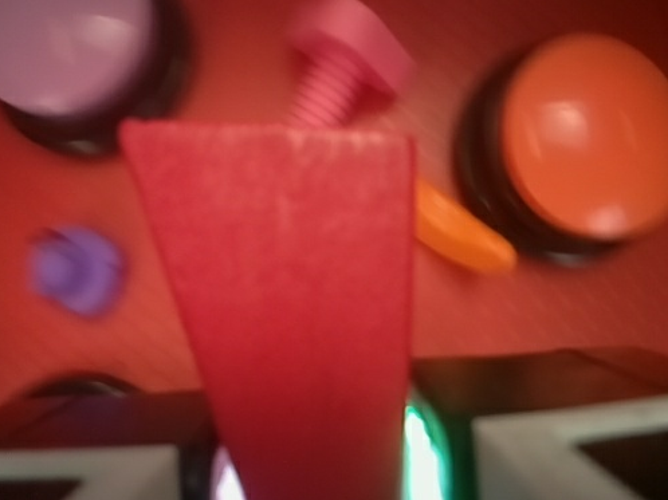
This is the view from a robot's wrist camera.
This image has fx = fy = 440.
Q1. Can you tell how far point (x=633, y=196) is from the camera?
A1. 15.0 centimeters

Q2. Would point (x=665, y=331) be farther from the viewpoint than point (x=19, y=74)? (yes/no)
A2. yes

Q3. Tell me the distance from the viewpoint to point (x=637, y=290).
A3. 18.4 centimeters

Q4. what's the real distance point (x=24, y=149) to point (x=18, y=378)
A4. 10.0 centimeters

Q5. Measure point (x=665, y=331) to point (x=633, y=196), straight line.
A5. 7.5 centimeters

